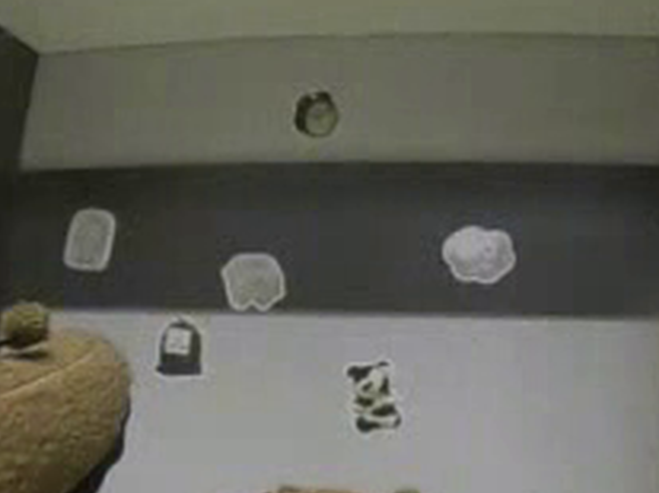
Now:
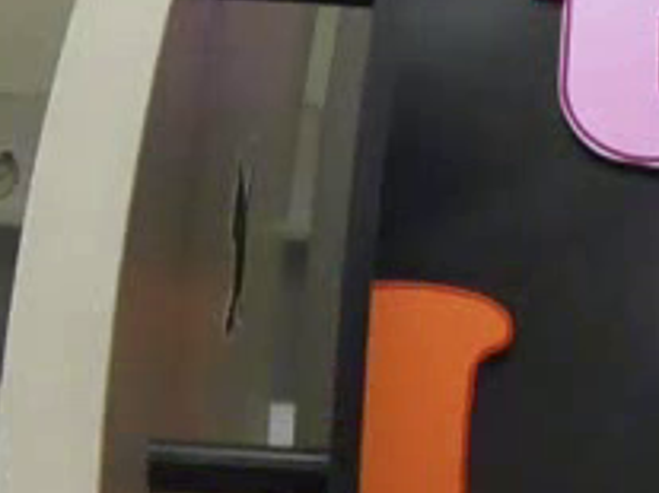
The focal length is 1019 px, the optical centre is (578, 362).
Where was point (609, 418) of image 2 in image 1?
out of view
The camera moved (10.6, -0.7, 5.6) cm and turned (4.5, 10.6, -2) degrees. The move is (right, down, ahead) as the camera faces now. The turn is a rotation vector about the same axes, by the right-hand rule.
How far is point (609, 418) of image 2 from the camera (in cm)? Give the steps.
Match in image 1: out of view, so can't triangulate
Estimated depth ≈ 84.6 cm
